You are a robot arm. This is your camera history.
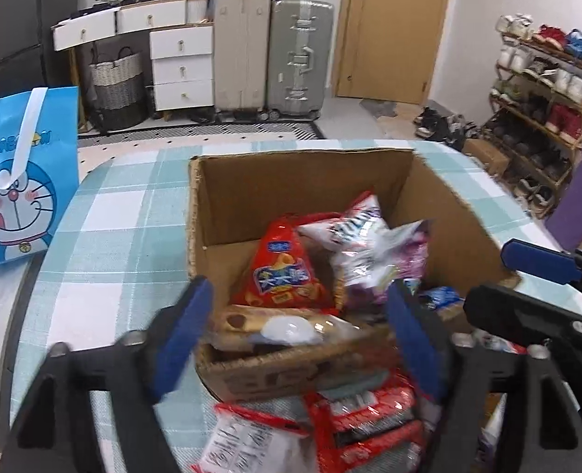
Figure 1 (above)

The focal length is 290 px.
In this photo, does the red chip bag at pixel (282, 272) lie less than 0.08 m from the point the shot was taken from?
No
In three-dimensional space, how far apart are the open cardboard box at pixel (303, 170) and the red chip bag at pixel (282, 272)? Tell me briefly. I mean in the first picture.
Somewhere around 0.085 m.
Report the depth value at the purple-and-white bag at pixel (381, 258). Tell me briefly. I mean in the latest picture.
Somewhere near 0.176 m.
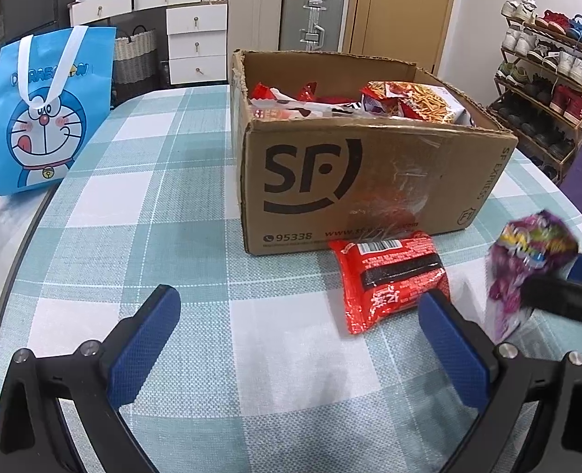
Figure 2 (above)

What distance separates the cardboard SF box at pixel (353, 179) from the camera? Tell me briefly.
Around 0.155 m.
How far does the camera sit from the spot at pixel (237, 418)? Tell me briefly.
Approximately 0.124 m.
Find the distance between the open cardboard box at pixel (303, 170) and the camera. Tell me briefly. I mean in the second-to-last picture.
0.225 m from the camera.
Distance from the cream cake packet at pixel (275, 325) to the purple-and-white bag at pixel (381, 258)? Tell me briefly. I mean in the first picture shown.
It's about 0.092 m.
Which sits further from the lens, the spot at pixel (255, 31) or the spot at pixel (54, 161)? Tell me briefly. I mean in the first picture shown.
That's the spot at pixel (255, 31).
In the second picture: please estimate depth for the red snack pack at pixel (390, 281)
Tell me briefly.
Estimated at 0.162 m.
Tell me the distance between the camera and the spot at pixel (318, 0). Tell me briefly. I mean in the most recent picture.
Somewhere near 1.143 m.
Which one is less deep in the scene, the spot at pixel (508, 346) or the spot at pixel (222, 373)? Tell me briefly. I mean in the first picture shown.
That would be the spot at pixel (222, 373).
